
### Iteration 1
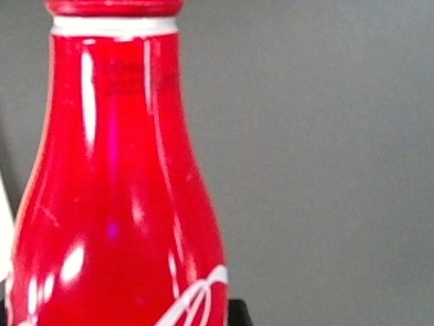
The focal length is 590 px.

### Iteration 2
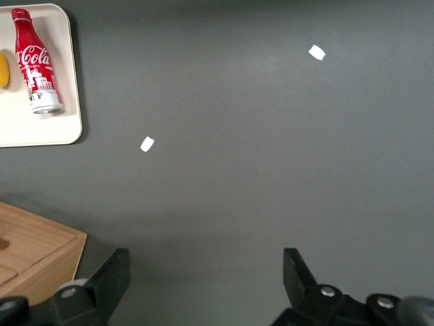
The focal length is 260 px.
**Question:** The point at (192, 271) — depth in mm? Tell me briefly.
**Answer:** The camera is 564 mm from the point at (192, 271).

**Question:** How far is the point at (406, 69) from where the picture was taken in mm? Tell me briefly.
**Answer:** 499 mm, roughly.

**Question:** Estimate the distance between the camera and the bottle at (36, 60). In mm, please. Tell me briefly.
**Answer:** Depth: 485 mm.

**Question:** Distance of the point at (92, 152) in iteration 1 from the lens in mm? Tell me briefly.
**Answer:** Looks like 110 mm.

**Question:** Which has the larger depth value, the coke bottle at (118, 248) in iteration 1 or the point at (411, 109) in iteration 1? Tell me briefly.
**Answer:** My answer is the point at (411, 109) in iteration 1.

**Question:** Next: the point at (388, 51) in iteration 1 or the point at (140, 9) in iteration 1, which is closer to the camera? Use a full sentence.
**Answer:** The point at (140, 9) in iteration 1 is closer to the camera.

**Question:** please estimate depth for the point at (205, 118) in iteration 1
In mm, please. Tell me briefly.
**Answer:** Its depth is about 444 mm.

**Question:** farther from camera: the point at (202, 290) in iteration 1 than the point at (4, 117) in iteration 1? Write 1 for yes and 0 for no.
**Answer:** 0

